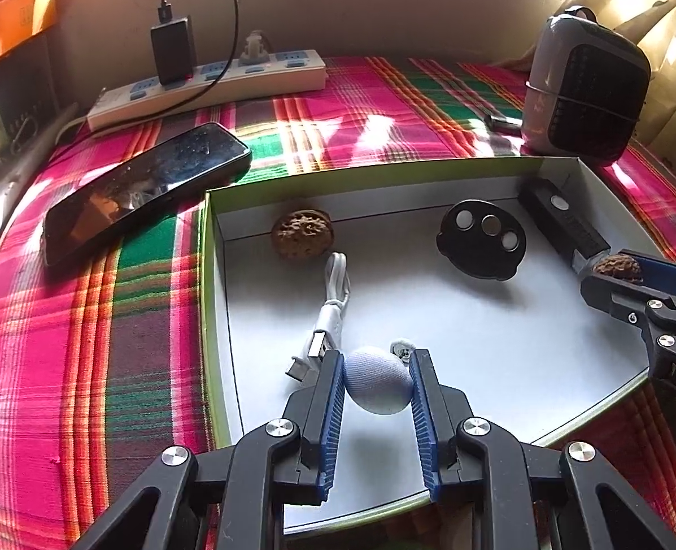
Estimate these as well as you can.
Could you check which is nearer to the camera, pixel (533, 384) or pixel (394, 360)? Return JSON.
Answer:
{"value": "pixel (394, 360)"}
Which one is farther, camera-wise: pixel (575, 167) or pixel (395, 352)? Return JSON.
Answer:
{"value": "pixel (575, 167)"}
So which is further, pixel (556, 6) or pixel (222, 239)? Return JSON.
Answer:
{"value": "pixel (556, 6)"}
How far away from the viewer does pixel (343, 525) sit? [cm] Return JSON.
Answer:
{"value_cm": 7.5}
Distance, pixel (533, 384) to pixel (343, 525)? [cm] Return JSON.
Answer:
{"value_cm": 10.7}
